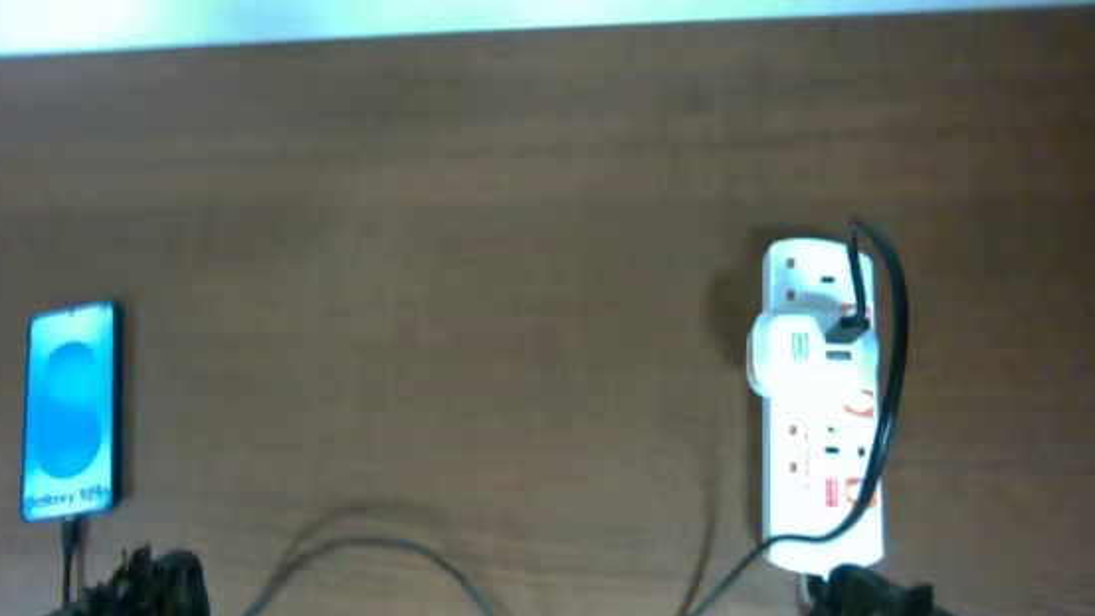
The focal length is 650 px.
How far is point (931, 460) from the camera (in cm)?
40.0
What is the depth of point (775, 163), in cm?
46.0
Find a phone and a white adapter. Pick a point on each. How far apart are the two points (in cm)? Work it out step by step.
Phone: at (74, 333), depth ≈ 49.2 cm
White adapter: at (812, 377), depth ≈ 36.6 cm
Difference in the image plane ≈ 51.2 cm
Depth difference = 49.2 − 36.6 = 12.6 cm
Straight-line distance = √(difference in the image plane² + depth difference²) = √(51.2² + 12.6²) = 52.7 cm
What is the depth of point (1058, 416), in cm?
39.6
